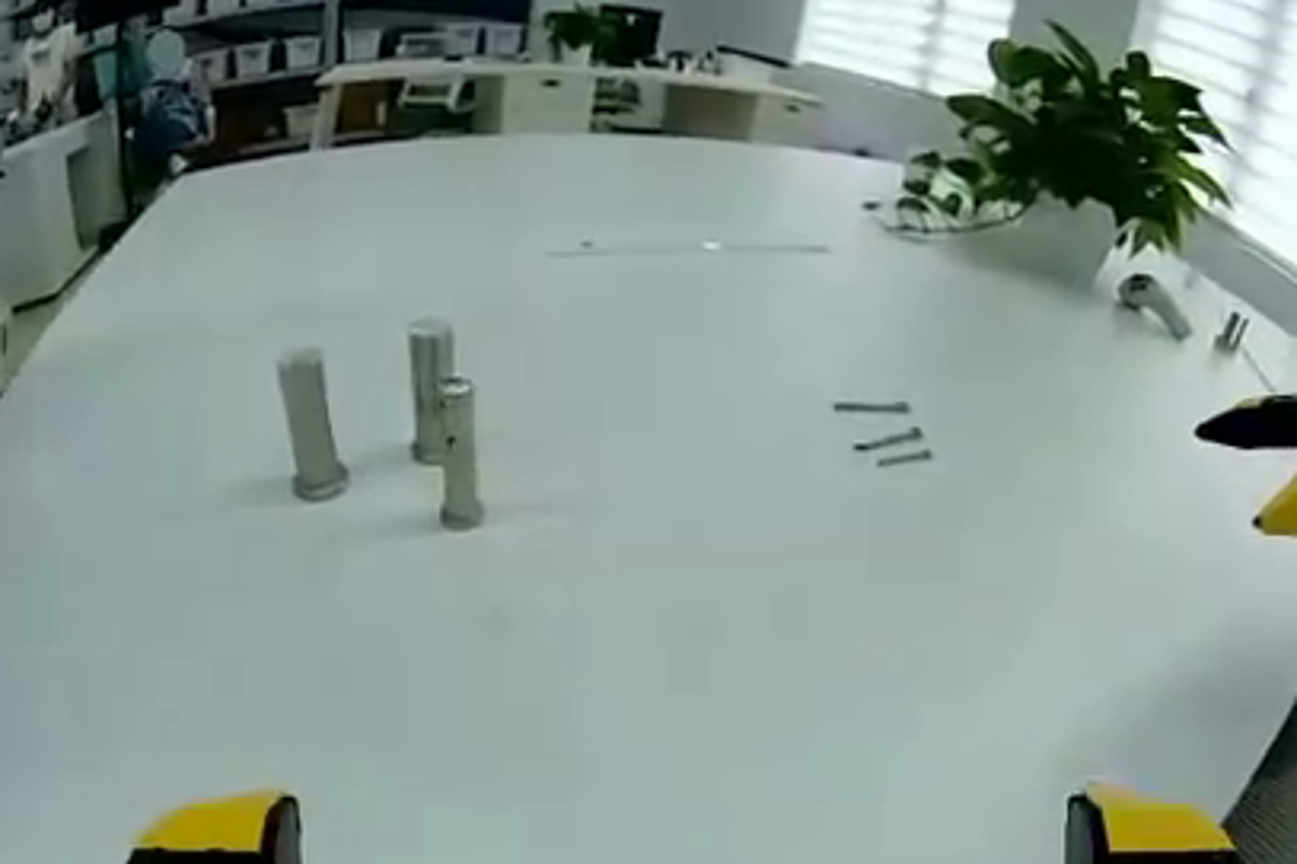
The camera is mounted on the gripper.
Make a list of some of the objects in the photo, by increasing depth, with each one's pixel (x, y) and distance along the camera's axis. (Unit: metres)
metal cylinder: [301, 374], 0.236 m
metal cylinder: [431, 345], 0.263 m
metal cylinder: [463, 508], 0.266 m
green potted plant: [1072, 157], 0.657 m
green potted plant: [578, 36], 2.695 m
black monitor: [635, 39], 2.999 m
white storage bin: [358, 46], 3.570 m

